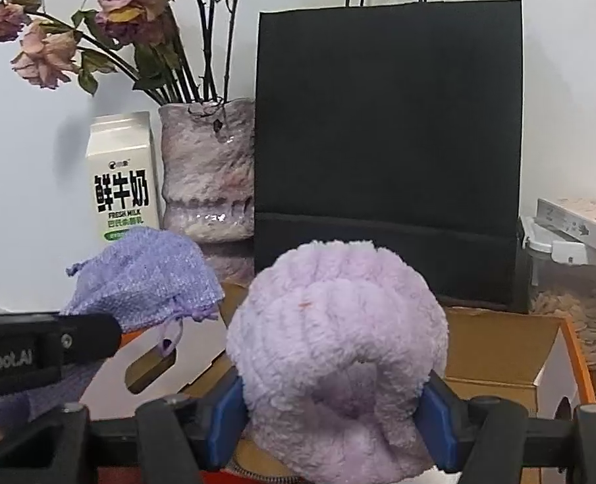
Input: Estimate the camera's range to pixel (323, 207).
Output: 0.456 meters.
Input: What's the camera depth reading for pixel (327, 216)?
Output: 0.456 meters.
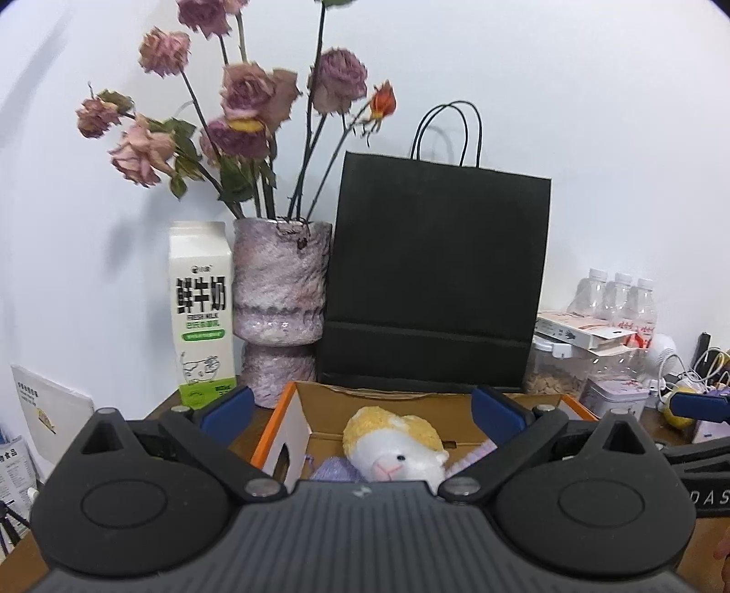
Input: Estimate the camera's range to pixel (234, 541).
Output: 0.042 meters.
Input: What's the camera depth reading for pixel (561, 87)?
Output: 0.413 meters.
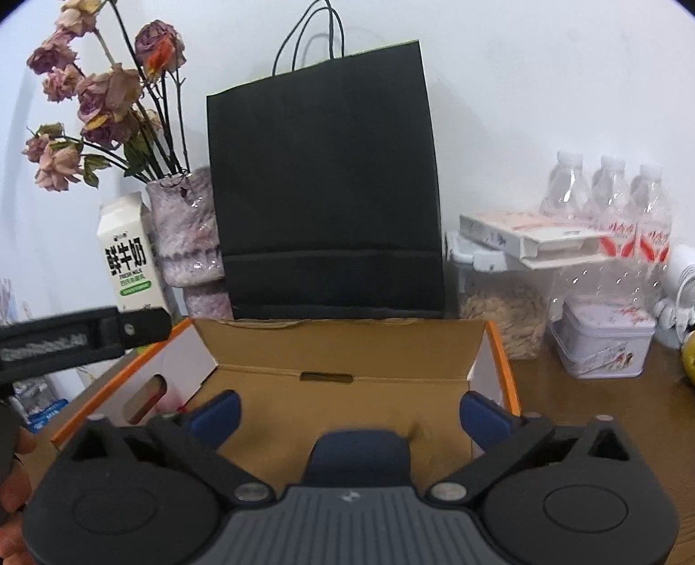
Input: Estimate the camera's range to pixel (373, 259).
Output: 0.328 meters.
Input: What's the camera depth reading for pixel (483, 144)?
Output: 0.356 meters.
